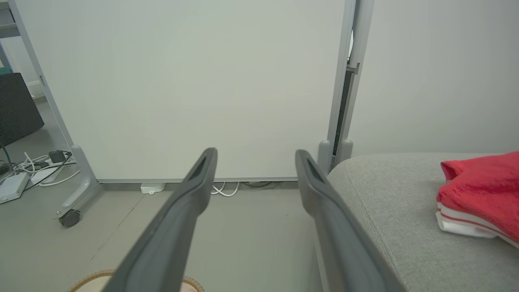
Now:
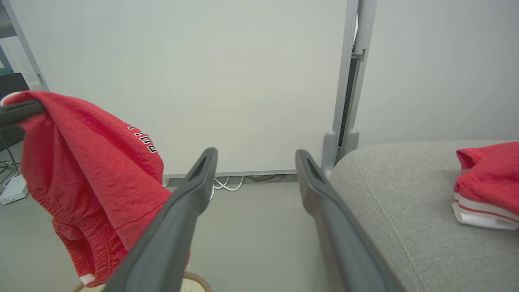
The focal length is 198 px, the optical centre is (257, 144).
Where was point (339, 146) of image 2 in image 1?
[333, 155]
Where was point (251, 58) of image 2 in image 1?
[250, 68]
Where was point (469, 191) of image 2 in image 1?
[450, 201]
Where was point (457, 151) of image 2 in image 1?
[441, 163]
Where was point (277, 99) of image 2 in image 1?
[275, 108]
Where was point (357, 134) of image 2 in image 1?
[350, 143]
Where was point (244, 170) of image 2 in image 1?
[240, 176]
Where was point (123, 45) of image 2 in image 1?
[126, 51]
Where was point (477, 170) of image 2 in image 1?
[457, 181]
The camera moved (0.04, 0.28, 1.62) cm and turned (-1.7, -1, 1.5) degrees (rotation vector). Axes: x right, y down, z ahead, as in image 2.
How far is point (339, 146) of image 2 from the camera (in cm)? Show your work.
In image 1: (333, 155)
Lens distortion: small
Without the rotation = (333, 155) rotated by (1.7, 1, -1.5) degrees = (337, 147)
Shift in x = 337 - 339 = -2 px, too small to triangulate
Depth by eye ≈ 74.2 cm
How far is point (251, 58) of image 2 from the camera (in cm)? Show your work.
In image 1: (250, 68)
Lens distortion: small
Without the rotation = (250, 68) rotated by (1.7, 1, -1.5) degrees = (251, 61)
Shift in y = 61 - 58 = 3 px, too small to triangulate
Depth by eye ≈ 58.0 cm
